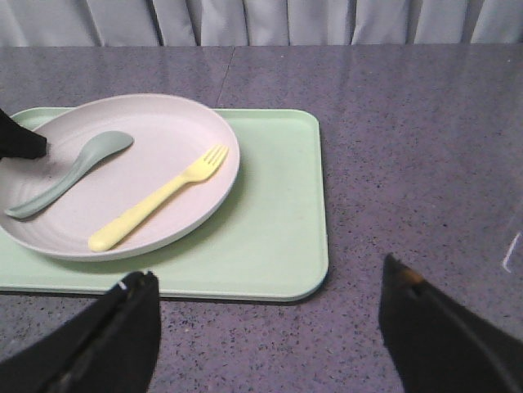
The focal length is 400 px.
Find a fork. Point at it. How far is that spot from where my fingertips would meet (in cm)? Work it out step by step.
Where the fingertips would meet: pixel (269, 297), depth: about 11.7 cm
Fork: pixel (104, 239), depth: about 33.8 cm
Forward = object depth - fingertip depth = 33.8 - 11.7 = 22.1 cm
Right of the fingertips: about -13.2 cm
Down from the fingertips: about 1.2 cm
Total distance = sqrt(forward^2 + right^2 + down^2) = sqrt(22.1^2 + (-13.2)^2 + 1.2^2) = 25.8 cm
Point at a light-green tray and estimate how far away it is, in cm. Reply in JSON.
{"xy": [260, 249], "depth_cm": 33.7}
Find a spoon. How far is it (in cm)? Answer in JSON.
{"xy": [109, 142], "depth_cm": 43.9}
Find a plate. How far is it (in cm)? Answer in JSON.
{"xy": [173, 128], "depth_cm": 46.4}
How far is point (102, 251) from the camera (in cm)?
33.2
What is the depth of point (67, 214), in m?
0.375
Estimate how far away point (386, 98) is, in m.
0.531
